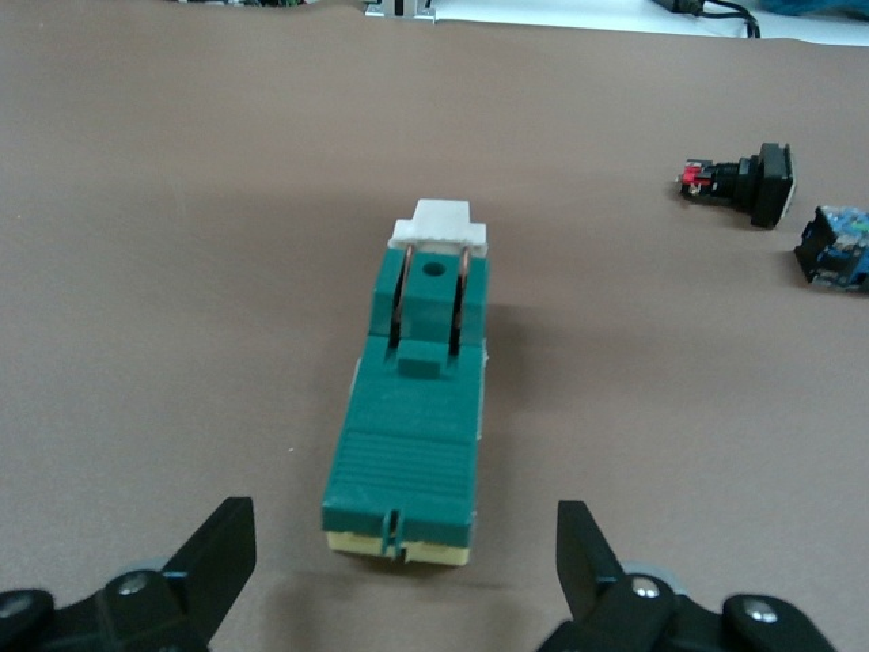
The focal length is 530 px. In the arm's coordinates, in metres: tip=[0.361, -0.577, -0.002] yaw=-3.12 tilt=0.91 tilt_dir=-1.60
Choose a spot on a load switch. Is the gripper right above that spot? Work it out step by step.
Load switch: pixel (414, 435)
Spot straight below the gripper: (405, 530)
Gap right in the picture: about 0.002 m
Gap up in the picture: about 0.021 m
Picture right, in the arm's axes = (cos(yaw), sin(yaw)) = (cos(-3.12), sin(-3.12)) = (-1.000, -0.022)
Picture up, in the arm's axes = (-sin(yaw), cos(yaw)) = (0.022, -1.000)
Move = gap right * picture right + gap up * picture up = 0.002 * (-1.000, -0.022) + 0.021 * (0.022, -1.000) = (-0.002, -0.021) m
Goal = tip + move = (0.361, -0.577) + (-0.002, -0.021) = (0.359, -0.598) m
Distance to move = sqrt((-0.002)^2 + (-0.021)^2) = 0.021 m
Lined up (within 0.02 m)? 0.021 >= 0.02, so no
